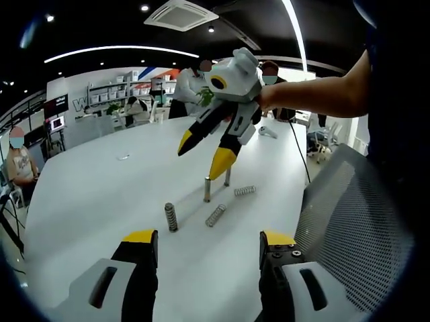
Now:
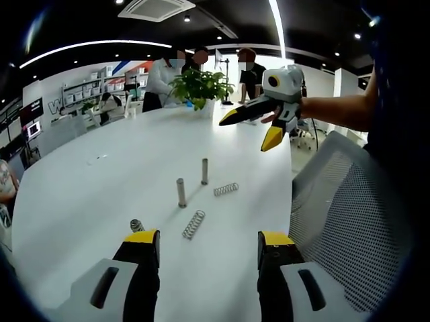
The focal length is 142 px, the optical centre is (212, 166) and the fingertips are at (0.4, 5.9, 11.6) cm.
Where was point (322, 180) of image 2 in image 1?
[331, 188]
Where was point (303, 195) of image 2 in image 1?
[312, 201]
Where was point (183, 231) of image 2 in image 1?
[206, 220]
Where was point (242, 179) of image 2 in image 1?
[260, 183]
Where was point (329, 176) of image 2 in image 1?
[337, 185]
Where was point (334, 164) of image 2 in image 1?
[341, 174]
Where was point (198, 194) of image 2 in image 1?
[221, 193]
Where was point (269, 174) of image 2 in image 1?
[284, 181]
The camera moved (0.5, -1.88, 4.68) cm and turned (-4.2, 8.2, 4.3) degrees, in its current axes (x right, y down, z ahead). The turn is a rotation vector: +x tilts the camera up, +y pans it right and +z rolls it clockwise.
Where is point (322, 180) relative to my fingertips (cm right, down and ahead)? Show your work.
Same point in image 1: (331, 188)
Lens distortion: too large to triangulate
Depth ≈ 22.7 cm
Right of the camera ≈ 22.7 cm
Down from the camera ≈ 2.8 cm
Offset = (right, down, depth) − fingertips = (22.7, 2.8, 22.7) − (0.4, 5.9, 11.6) = (22.3, -3.1, 11.1) cm
Between the fingers? no
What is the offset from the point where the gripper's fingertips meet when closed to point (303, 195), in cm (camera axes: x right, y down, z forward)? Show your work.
Same point in image 1: (312, 201)
Lens distortion: too large to triangulate
Depth ≈ 26.0 cm
Right of the camera ≈ 19.8 cm
Down from the camera ≈ 6.3 cm
Offset = (right, down, depth) − fingertips = (19.8, 6.3, 26.0) − (0.4, 5.9, 11.6) = (19.4, 0.4, 14.4) cm
Between the fingers? no
